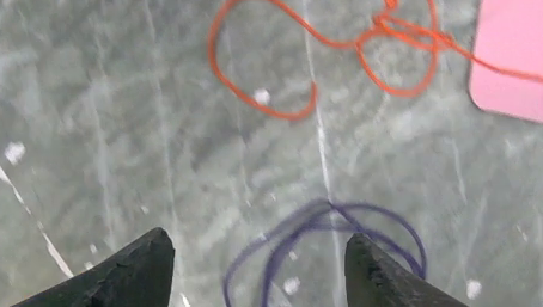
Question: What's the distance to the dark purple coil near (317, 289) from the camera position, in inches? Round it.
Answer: about 10 in

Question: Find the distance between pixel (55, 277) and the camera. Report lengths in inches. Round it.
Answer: about 9 in

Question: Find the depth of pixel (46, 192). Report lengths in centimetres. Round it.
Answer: about 23 cm

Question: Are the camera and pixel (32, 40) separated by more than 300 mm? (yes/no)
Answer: no

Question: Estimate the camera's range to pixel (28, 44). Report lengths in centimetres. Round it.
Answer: about 22 cm

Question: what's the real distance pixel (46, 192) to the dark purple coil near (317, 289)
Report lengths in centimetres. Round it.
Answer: about 14 cm

